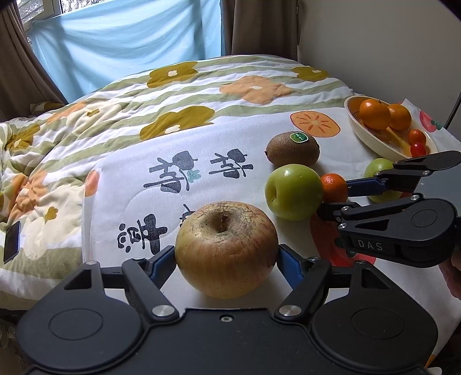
Operator: Getting the bowl located at (391, 138) to the wrinkled brown apple means moving it which way on screen, right or left?
Robot: left
Operator: If the bowl located at (391, 138) were picked up and set down at the green fruit located at (293, 191), which way would it have moved across the image: left or right?
Robot: left
Operator: Is the wrinkled brown apple thinner than 0.1 meters across? (yes/no)
Robot: Yes.
Operator: The wrinkled brown apple doesn't move. Which direction in the frame, up or down, does the bowl located at (391, 138) have to travel to reach it?
Robot: down
Operator: Down or up in the picture: which way must the green fruit located at (293, 191) go to end up at the wrinkled brown apple?
Robot: down
Operator: What depth direction, closer to the camera or farther from it, takes the wrinkled brown apple to the bowl located at (391, 138)?
Robot: farther
